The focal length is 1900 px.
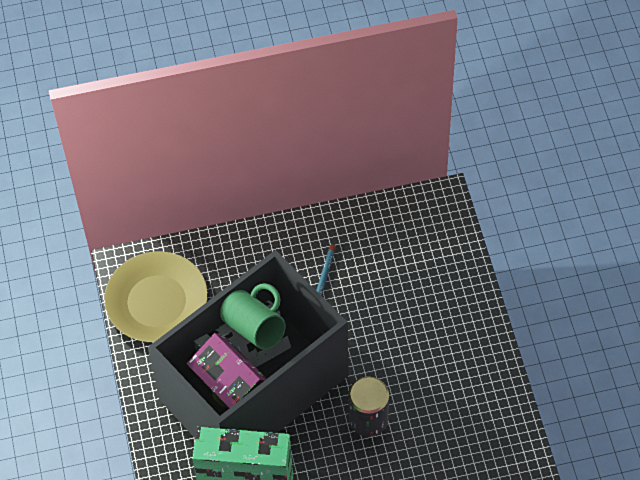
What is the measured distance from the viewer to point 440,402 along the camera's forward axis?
11.735ft

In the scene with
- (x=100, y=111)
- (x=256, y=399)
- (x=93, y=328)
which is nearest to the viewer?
(x=256, y=399)

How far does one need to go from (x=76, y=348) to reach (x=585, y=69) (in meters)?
1.46

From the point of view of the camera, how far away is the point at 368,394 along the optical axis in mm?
3467

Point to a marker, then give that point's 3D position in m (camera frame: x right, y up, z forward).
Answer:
(326, 269), at (0.013, -0.058, 3.711)

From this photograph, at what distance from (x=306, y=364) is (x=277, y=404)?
9.8 centimetres

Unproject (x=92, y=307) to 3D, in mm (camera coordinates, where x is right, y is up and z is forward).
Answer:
(-536, -159, 4482)

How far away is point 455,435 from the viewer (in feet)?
11.62

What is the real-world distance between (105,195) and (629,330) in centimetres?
132.0

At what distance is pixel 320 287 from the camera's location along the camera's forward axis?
3.69 metres

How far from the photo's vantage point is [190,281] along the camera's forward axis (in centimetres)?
370.5

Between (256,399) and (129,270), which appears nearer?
(256,399)

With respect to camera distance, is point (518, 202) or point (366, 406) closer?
point (366, 406)

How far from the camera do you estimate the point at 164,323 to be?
3.67 metres

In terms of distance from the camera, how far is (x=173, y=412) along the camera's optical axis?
140.22 inches

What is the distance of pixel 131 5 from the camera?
4924 mm

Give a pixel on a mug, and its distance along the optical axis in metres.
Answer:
[254,317], 3.397 metres

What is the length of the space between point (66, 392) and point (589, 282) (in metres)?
1.25

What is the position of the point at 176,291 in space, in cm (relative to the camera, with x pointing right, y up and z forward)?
(-27.9, -10.0, 370.3)
